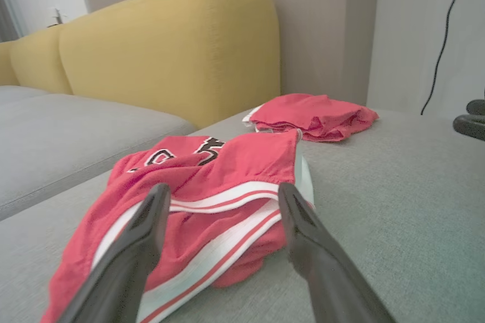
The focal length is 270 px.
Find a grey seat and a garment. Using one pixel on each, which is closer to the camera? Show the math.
Grey seat: pixel (424, 192), depth ≈ 29.1 cm
Garment: pixel (328, 119), depth ≈ 39.5 cm
Depths: 29.1 < 39.5
Closer to the camera: grey seat
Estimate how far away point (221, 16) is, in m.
0.657
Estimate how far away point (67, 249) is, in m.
0.175
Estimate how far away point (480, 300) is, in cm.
18.9
